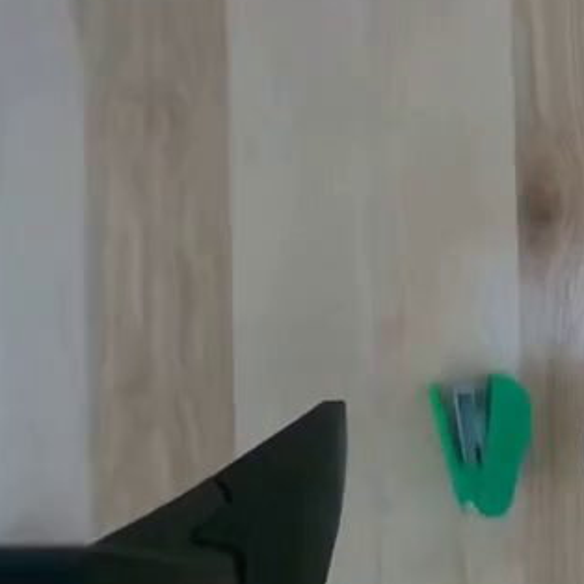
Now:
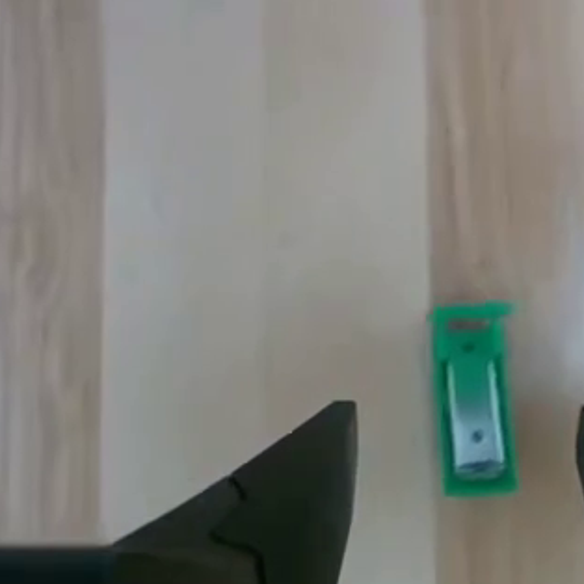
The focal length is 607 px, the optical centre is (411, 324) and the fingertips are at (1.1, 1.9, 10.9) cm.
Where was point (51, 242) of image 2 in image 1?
[182, 121]
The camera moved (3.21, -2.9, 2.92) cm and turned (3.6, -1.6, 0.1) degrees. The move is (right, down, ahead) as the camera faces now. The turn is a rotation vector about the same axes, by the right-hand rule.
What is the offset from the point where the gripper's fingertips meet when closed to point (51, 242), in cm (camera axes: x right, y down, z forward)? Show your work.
Match in image 1: (182, 121)
Lens distortion: small
Corrected for the turn = (182, 121) rotated by (-3.6, 1.6, -0.1) degrees = (205, 165)
Parallax in x = 205 − 51 = 154 px
Pixels from centre = 205 − 411 = -206 px
Depth = (focal length × move right − pixels from centre × move ahead) / parallax = (607 × 3.21 − (-206) × 2.92) / 154 = (1948.47 − (-601.52)) / 154 = 2549.99 / 154 = 16.6 cm
Right of the camera = (x − centre x) × depth / focal length = (51 − 411) × 16.6 / 607 = -9.8 cm
Down from the camera = (y − centre y) × depth / focal length = (242 − 324) × 16.6 / 607 = -2.2 cm
Offset = (right, down, depth) − fingertips = (-9.8, -2.2, 16.6) − (1.1, 1.9, 10.9) = (-10.9, -4.1, 5.7) cm
Would the fingertips close on that exact spot? no
